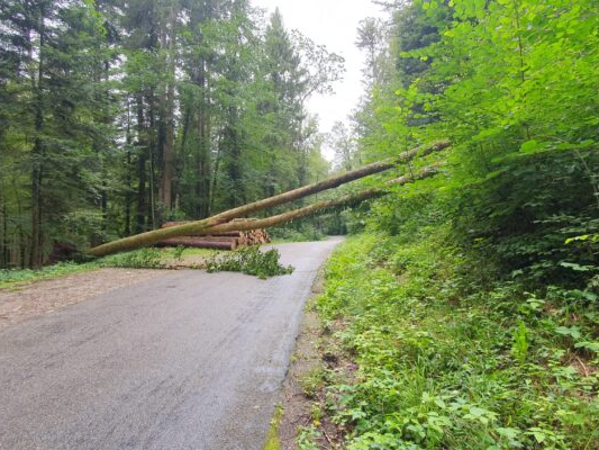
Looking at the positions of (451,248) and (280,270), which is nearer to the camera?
(451,248)

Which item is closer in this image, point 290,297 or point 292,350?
point 292,350

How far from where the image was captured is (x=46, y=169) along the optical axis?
32.7 feet

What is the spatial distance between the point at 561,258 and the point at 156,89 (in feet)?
56.5

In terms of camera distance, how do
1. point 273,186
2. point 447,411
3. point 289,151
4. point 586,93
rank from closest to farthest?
point 447,411 < point 586,93 < point 273,186 < point 289,151

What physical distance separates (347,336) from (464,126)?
2.77 m

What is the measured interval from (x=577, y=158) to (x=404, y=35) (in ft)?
39.4

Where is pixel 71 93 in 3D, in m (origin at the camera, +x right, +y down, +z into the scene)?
(-7.33, -4.20, 10.01)

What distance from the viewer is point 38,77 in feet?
32.7

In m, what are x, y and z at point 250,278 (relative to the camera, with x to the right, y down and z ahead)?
(-1.16, 1.26, 7.23)

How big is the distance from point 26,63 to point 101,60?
206 cm

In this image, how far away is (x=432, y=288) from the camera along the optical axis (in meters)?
4.19

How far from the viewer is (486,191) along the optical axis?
11.8 ft

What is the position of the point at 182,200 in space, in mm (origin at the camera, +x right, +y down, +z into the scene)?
(-7806, -1610, 20681)

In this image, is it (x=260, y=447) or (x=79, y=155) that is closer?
(x=260, y=447)

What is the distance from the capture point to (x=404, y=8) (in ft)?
43.4

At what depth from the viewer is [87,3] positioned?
1027cm

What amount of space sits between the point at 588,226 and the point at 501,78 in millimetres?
1812

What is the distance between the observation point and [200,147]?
63.6 feet

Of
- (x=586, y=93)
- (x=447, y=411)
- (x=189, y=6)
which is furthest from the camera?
(x=189, y=6)

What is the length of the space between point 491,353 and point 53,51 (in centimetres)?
1272

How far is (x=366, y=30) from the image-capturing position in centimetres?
2580

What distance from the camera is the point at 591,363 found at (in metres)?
2.05
